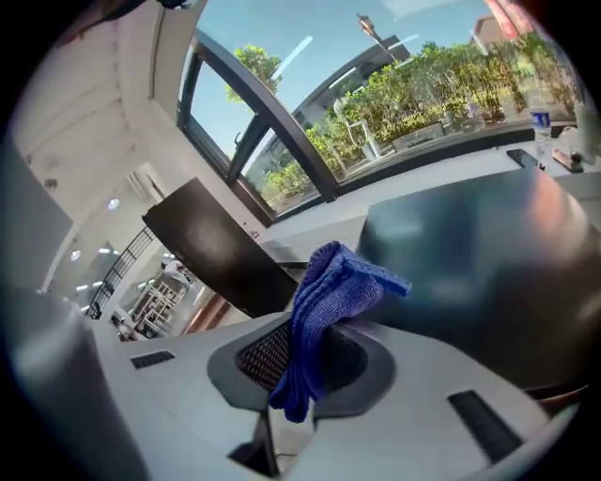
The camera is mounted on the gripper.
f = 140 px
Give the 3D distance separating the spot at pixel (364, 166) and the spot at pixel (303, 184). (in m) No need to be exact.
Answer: Close to 0.49 m.
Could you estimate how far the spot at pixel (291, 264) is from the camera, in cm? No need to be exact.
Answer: Roughly 136 cm.
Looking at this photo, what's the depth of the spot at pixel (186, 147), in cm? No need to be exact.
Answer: It's roughly 107 cm from the lens.
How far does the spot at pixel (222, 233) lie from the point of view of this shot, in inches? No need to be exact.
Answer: Maybe 32 in.
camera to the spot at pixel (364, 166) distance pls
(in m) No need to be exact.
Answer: 0.72 m, roughly.
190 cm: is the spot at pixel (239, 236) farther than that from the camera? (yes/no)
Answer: no
